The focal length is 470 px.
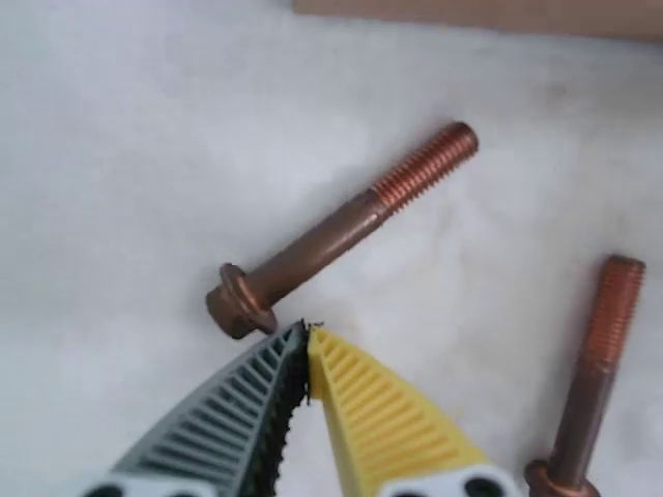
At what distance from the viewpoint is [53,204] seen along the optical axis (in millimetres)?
121

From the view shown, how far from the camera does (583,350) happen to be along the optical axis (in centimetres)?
13.0

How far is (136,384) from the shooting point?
0.434 feet

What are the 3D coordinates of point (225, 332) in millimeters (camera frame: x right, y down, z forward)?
(-28, 22, 124)

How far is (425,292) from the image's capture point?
0.13 m

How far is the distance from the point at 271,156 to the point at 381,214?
32mm

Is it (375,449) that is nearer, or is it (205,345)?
(375,449)

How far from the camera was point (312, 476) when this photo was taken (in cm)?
14.1

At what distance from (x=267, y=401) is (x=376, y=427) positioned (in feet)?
0.07

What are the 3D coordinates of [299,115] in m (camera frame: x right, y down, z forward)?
(-0.008, -0.034, 0.120)

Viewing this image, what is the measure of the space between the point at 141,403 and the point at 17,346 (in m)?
0.04

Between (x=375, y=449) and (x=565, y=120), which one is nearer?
(x=375, y=449)

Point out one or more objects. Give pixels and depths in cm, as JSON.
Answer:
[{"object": "bolt", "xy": [342, 229], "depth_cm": 11.9}]

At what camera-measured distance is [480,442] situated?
141 millimetres

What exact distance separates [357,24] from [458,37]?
2.5 centimetres

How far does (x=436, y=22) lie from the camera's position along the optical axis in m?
0.12

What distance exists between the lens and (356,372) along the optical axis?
10.6 centimetres
